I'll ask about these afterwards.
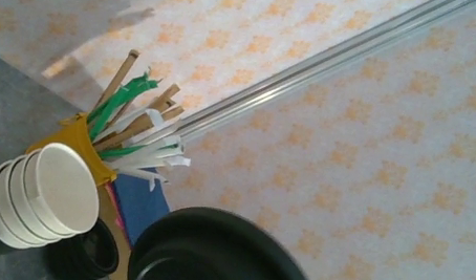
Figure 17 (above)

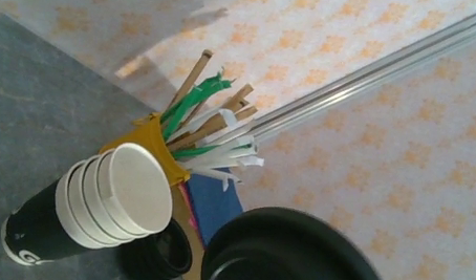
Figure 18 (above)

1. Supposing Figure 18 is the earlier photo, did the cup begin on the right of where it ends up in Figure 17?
yes
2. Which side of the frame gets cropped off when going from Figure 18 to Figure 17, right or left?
left
